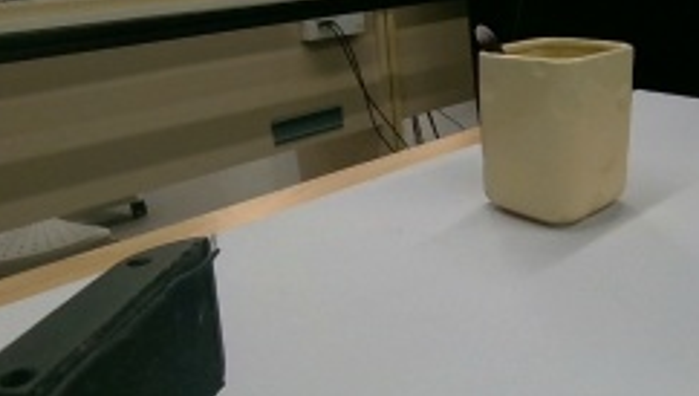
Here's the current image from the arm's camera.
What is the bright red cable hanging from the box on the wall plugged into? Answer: The cables hanging from the box are dark, not bright red.
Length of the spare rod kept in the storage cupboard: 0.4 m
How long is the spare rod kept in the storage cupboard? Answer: 0.4 m
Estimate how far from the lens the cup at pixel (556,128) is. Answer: The depth is 0.37 metres.
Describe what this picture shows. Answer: A cream-coloured cup with something dark poking out of it stands on a white tabletop with a light wood edge, with a dark gripper part in the lower left and cables hanging in the background.
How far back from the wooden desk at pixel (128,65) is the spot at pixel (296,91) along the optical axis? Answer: I'd say 0.24 metres.
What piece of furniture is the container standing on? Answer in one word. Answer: Table
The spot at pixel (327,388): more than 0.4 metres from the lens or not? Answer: No.
